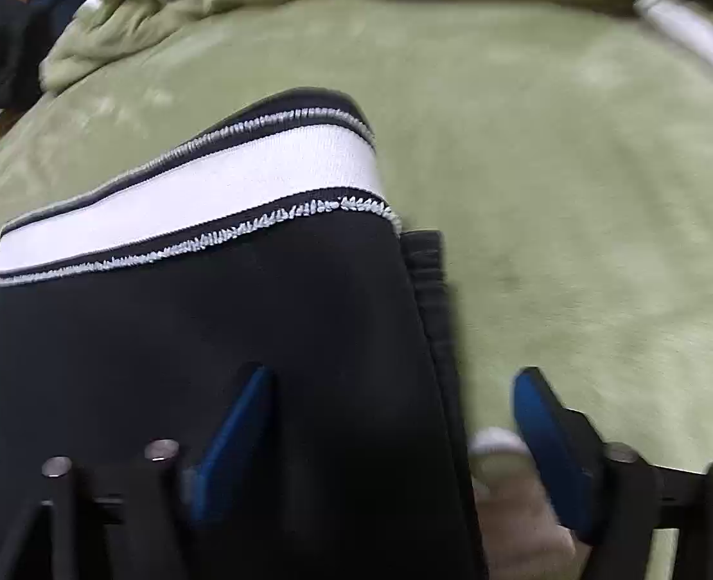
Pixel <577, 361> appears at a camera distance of fourteen centimetres.
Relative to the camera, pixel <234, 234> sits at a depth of twelve centimetres.
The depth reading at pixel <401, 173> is twenty-two centimetres.
